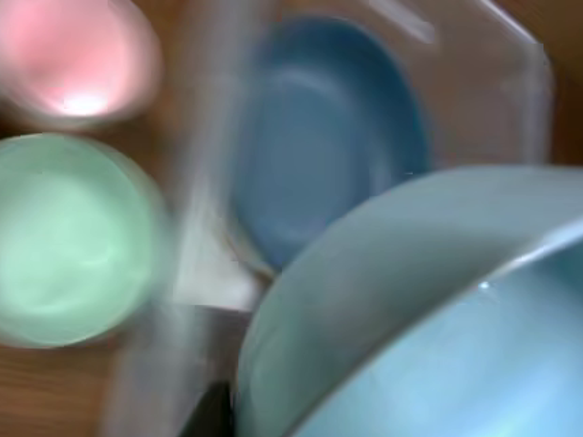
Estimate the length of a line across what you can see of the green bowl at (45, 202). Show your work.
Physical size ~ 13.1 cm
Edge pixels: (46, 135), (52, 345)
Size in the image = sqrt((52 - 46)**2 + (345 - 135)**2) = 210 px
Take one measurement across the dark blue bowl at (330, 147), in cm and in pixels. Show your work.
Physical size ~ 15.8 cm
Edge pixels: (233, 177), (398, 68)
Size in the image = sqrt((398 - 233)**2 + (177 - 68)**2) = 198 px
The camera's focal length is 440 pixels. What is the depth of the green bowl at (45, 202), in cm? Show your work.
Distance from the camera = focal length * physical size / size in the image = 440 * 13.1 / 210 = 27.4 cm
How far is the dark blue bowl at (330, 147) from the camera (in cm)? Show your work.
Distance from the camera = focal length * physical size / size in the image = 440 * 15.8 / 198 = 35.1 cm
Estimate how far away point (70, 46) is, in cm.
23.9
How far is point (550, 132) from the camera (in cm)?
58.6
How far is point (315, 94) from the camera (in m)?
0.365
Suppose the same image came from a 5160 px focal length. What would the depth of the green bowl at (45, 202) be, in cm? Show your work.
Distance from the camera = focal length * physical size / size in the image = 5160 * 13.1 / 210 = 321.9 cm
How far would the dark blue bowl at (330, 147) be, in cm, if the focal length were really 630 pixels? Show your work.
Distance from the camera = focal length * physical size / size in the image = 630 * 15.8 / 198 = 50.3 cm
